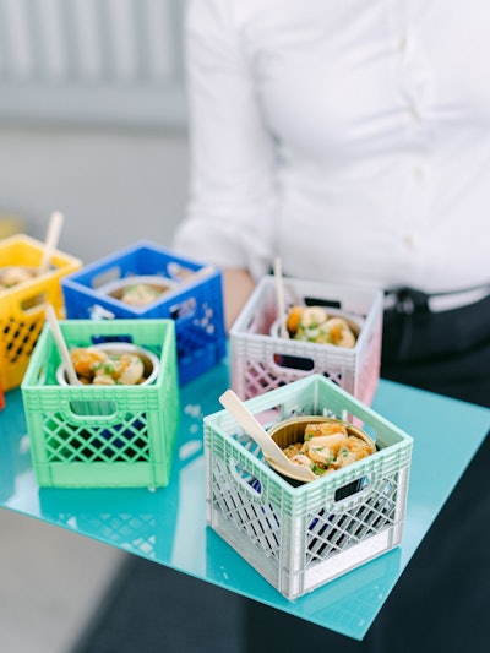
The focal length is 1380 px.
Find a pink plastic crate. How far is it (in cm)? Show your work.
Pixel: (305, 357)
Endpoints: (230, 347), (381, 333)
Span in the image = √((381 − 230)² + (347 − 333)²) = 152 px
True span ≈ 11.4 cm
Depth = focal length × true span ÷ span in the image = 1380 × 11.4 ÷ 152 = 103.5 cm
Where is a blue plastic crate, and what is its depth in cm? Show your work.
Pixel: (172, 304)
Endpoints: (82, 268), (224, 331)
Span in the image = √((224 − 82)² + (331 − 268)²) = 155 px
True span ≈ 12.4 cm
Depth = focal length × true span ÷ span in the image = 1380 × 12.4 ÷ 155 = 110.4 cm
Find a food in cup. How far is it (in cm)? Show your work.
Pixel: (328, 447)
Endpoints: (283, 450), (374, 445)
Span in the image = √((374 − 283)² + (450 − 445)²) = 91 px
True span ≈ 6.1 cm
Depth = focal length × true span ÷ span in the image = 1380 × 6.1 ÷ 91 = 92.5 cm
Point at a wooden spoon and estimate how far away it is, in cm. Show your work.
Pixel: (262, 436)
Endpoints: (222, 395), (305, 480)
Span in the image = √((305 − 222)² + (480 − 395)²) = 119 px
True span ≈ 7.9 cm
Depth = focal length × true span ÷ span in the image = 1380 × 7.9 ÷ 119 = 91.6 cm
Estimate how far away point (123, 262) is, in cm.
115.9
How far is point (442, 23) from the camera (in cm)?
115.0
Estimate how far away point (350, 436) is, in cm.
94.2
